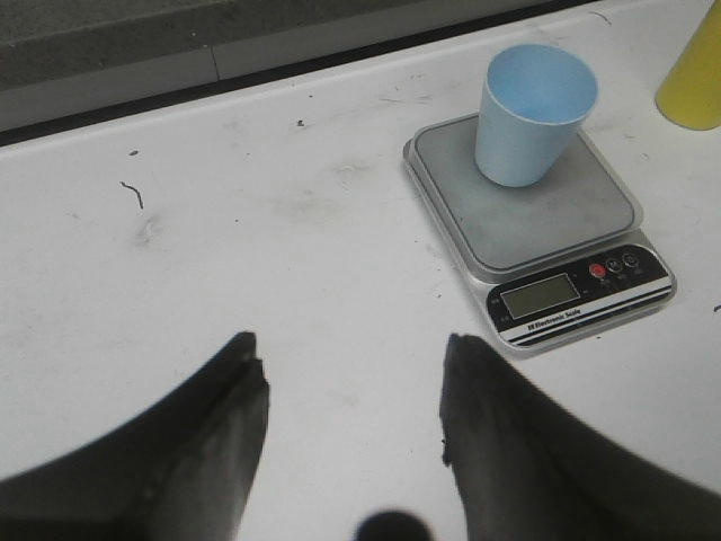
Which would the camera see as farther away: pixel <203, 34> or pixel <562, 393>? Tell me briefly. Pixel <203, 34> lies farther out.
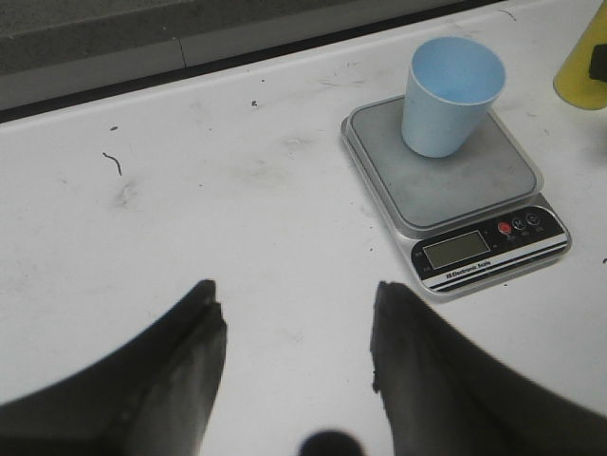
Which would the camera see as farther away: pixel <573, 193> or pixel <479, 73>? Tell me briefly. Pixel <573, 193> lies farther out.
